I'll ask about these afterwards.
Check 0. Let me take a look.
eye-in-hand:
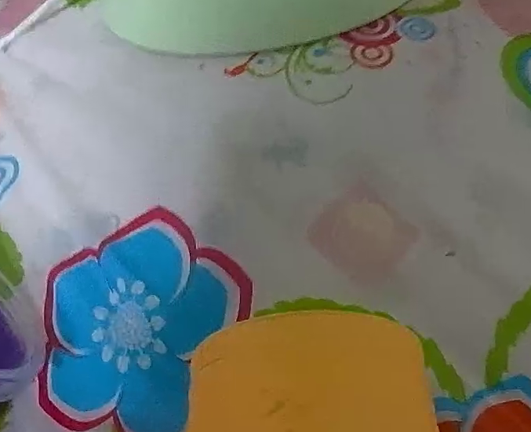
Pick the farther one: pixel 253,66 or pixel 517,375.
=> pixel 253,66
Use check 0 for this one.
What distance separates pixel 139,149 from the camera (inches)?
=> 7.3
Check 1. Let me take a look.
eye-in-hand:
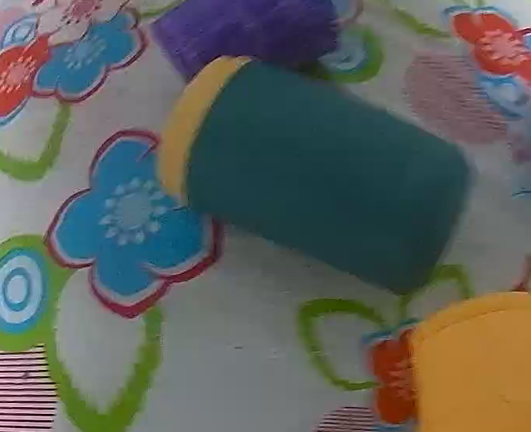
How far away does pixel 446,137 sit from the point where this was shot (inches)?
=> 9.0
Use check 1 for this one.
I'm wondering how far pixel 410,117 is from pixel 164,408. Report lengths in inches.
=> 7.1
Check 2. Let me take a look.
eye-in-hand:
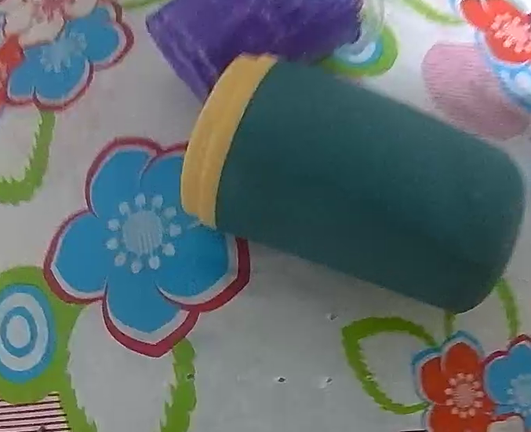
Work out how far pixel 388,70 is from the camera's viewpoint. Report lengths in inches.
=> 9.0
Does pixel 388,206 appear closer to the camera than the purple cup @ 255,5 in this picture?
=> yes
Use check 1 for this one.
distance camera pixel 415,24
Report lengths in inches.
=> 10.6
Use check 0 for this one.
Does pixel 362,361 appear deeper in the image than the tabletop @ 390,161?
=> no
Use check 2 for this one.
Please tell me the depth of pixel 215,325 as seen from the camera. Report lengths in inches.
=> 7.1
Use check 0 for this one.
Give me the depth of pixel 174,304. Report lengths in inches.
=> 5.9
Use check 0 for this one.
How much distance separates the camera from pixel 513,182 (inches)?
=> 6.0
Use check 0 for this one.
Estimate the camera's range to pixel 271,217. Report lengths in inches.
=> 6.3
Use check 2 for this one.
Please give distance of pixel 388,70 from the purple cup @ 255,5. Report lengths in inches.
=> 3.3
